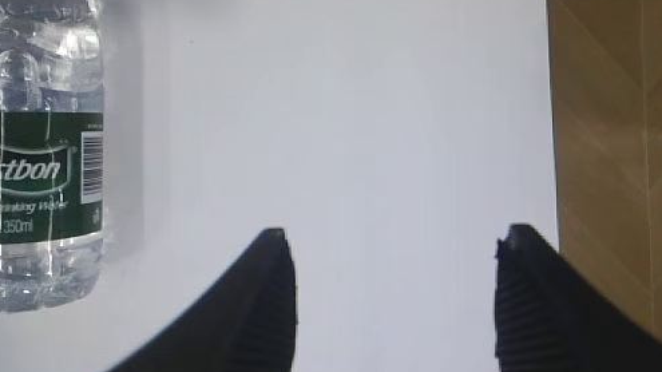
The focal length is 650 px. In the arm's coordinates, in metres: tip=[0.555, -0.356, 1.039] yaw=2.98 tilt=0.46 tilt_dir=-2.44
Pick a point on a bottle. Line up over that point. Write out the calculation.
Bottle: at (36, 59)
Going straight down, the gripper lands at: (245, 120)
Gap right in the picture ≈ -0.090 m
Gap up in the picture ≈ 0.034 m
Picture right, in the arm's axes = (cos(yaw), sin(yaw)) = (cos(2.98), sin(2.98)) = (-0.987, 0.161)
Picture up, in the arm's axes = (-sin(yaw), cos(yaw)) = (-0.161, -0.987)
Move = gap right × picture right + gap up × picture up = -0.090 × (-0.987, 0.161) + 0.034 × (-0.161, -0.987) = (0.083, -0.048) m
Goal = tip + move = (0.555, -0.356) + (0.083, -0.048) = (0.638, -0.404) m
Length of the move = √(0.083² + (-0.048)²) = 0.096 m
Already lined up (within 0.02 m)? 0.096 ≥ 0.02, so no
